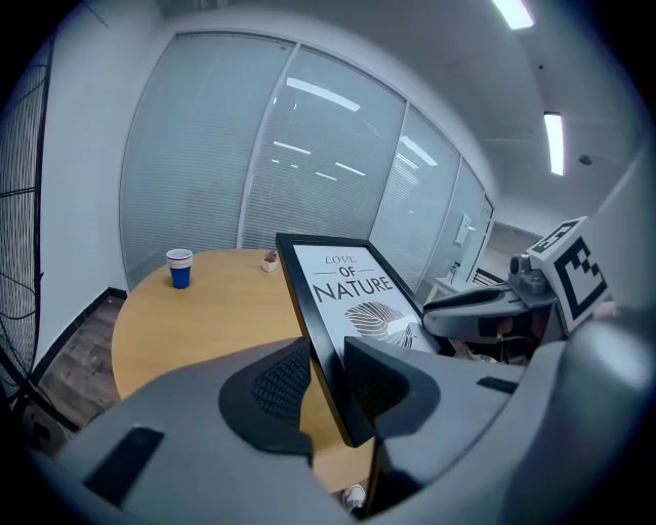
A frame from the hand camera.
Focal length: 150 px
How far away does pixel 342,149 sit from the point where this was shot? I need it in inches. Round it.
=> 43 in.
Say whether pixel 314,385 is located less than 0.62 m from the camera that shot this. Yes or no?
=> Yes.
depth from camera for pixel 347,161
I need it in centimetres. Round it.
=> 114 cm.
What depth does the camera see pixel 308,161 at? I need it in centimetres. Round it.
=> 105 cm.
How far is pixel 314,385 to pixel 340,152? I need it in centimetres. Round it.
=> 141 cm.
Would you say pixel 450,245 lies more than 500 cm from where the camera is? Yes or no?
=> No.
